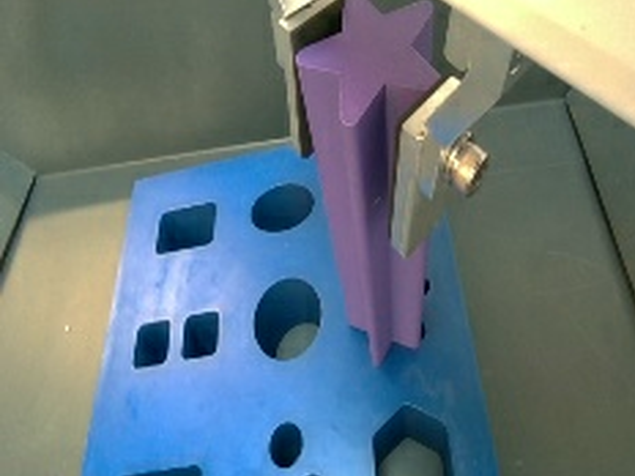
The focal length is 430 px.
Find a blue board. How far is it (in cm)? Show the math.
Pixel: (236, 381)
Opposite edges: (102, 378), (477, 378)
Size in the image = 477 - 102 = 375 px
Physical size ≈ 22.6 cm
Distance = focal length × physical size / size in the image = 430 × 22.6 / 375 = 25.9 cm
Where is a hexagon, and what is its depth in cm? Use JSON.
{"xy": [411, 450], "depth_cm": 26.8}
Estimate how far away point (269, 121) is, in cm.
39.0
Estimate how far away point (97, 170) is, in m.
0.42
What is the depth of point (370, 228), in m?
0.16
